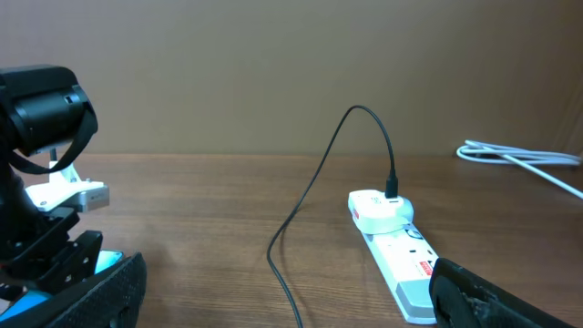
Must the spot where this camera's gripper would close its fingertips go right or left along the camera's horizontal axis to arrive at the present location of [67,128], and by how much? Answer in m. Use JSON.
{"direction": "left", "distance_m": 0.185}

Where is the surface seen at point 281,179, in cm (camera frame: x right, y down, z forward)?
(-1.4, 3.1, 54.7)

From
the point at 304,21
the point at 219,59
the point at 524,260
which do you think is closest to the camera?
the point at 524,260

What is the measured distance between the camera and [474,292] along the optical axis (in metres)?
0.07

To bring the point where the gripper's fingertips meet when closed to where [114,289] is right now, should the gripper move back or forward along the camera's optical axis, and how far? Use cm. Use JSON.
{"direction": "back", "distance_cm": 1.7}

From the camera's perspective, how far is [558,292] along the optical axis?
1.018ft

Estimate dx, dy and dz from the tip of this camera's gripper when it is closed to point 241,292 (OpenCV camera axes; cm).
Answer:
(-5.0, 10.4, 22.1)

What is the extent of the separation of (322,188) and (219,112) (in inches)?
10.87

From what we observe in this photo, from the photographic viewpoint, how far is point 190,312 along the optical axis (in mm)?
295

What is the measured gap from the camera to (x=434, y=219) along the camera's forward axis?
43.0cm

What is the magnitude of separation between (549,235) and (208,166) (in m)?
0.56

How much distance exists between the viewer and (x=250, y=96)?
0.60 metres

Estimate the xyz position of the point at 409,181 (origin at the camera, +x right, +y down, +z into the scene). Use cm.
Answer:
(21.8, 3.4, 53.4)

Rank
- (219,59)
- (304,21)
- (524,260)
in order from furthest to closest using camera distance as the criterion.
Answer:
(219,59) → (304,21) → (524,260)

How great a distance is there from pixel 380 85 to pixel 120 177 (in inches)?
21.08

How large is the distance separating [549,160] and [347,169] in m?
0.40

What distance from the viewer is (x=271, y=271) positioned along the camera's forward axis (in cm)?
34.4

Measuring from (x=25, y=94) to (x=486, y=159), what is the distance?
0.72 meters

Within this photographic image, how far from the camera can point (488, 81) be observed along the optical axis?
56.7 cm

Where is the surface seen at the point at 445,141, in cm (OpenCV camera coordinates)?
(33.4, -4.5, 62.5)

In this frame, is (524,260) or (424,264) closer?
(424,264)

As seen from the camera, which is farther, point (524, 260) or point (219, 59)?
point (219, 59)

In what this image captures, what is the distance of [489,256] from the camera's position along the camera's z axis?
359mm

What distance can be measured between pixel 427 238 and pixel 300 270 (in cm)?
18.0

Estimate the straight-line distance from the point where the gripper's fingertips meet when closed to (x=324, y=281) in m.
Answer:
0.26

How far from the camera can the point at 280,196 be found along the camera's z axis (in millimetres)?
494

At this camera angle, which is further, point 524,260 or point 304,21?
point 304,21
